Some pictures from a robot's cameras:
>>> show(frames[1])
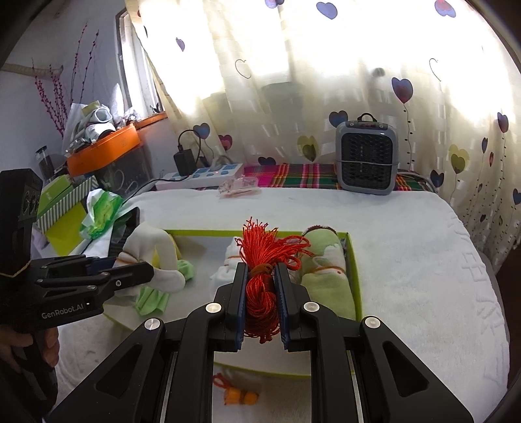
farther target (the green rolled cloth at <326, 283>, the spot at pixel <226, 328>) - The green rolled cloth at <326, 283>.
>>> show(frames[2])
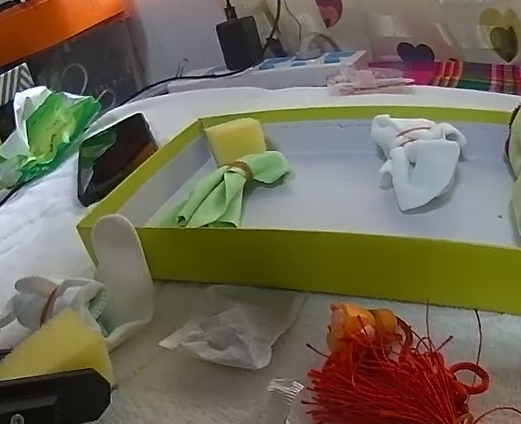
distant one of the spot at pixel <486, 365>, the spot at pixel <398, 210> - The spot at pixel <398, 210>.
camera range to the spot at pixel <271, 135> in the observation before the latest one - 18.2 inches.
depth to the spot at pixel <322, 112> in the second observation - 12.7 inches.
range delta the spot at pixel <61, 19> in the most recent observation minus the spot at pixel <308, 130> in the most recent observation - 9.4 inches.
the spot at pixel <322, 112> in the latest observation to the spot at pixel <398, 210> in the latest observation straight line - 4.1 inches.
